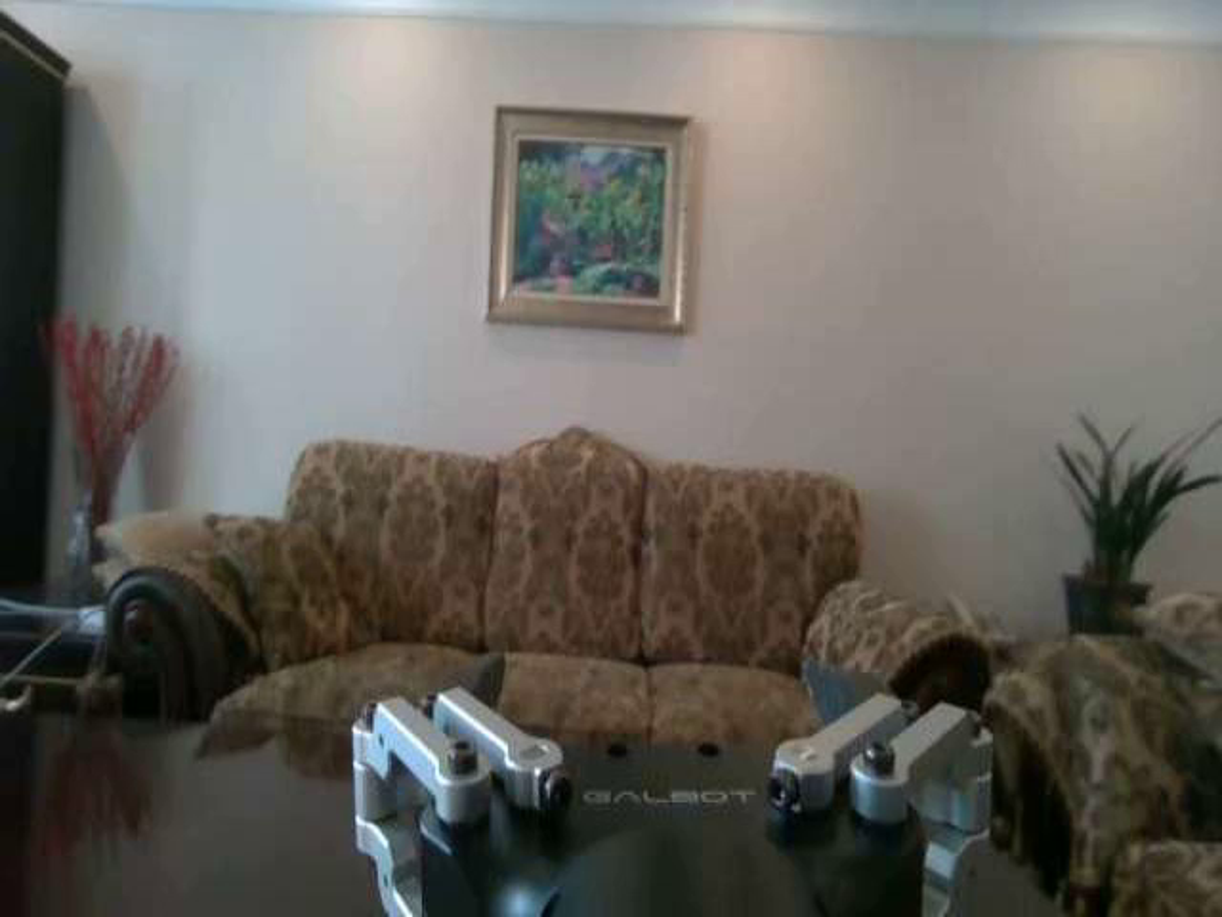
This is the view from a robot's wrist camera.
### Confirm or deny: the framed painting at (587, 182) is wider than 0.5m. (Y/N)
Y

